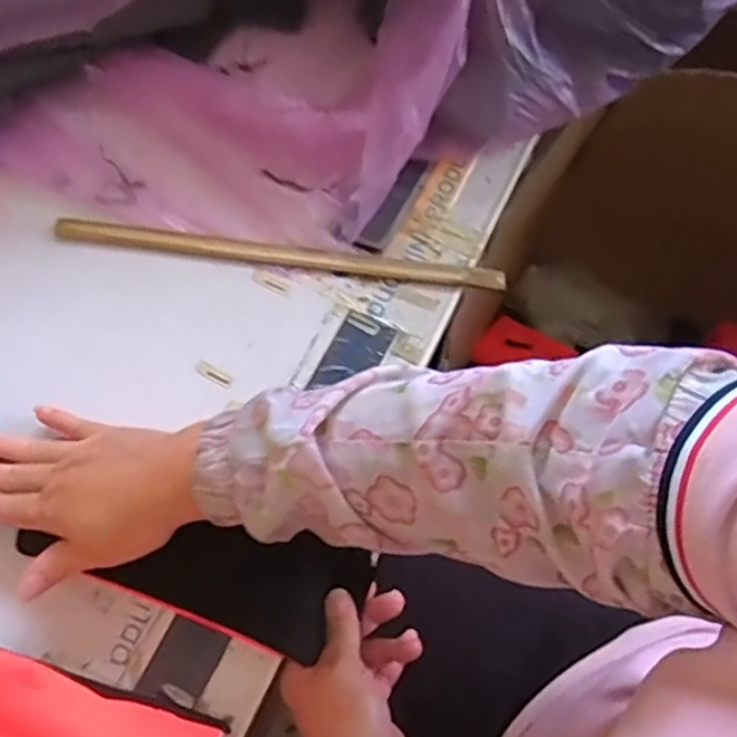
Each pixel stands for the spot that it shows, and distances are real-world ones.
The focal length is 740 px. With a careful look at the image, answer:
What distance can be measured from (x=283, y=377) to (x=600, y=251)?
859 millimetres

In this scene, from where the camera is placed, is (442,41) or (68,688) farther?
(442,41)

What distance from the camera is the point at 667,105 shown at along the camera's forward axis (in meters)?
0.969

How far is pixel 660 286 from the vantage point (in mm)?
1227

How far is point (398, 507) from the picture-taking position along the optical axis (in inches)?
13.78

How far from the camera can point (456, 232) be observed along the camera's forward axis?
571 millimetres

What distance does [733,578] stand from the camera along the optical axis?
24.1 cm

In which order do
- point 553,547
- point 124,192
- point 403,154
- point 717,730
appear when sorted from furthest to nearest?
point 124,192, point 403,154, point 553,547, point 717,730

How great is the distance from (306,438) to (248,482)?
0.159 feet

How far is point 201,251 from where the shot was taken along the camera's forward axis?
0.560 meters

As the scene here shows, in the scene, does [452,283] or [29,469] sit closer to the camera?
[29,469]

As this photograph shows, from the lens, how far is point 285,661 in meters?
0.457

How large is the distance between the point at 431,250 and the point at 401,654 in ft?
0.950

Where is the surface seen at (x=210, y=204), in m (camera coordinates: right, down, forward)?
(-0.122, -0.126, 0.572)

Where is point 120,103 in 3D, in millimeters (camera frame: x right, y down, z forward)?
(-198, -211, 590)

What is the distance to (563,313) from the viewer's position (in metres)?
1.304

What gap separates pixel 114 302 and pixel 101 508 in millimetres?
184

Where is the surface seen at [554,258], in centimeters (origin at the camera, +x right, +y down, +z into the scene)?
(32.1, -19.0, 127.8)

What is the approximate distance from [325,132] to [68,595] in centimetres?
36.2

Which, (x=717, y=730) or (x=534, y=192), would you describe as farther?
(x=534, y=192)

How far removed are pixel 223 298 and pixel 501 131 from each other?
0.814ft

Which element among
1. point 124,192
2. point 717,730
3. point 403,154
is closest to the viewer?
point 717,730

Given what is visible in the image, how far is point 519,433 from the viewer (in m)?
0.305
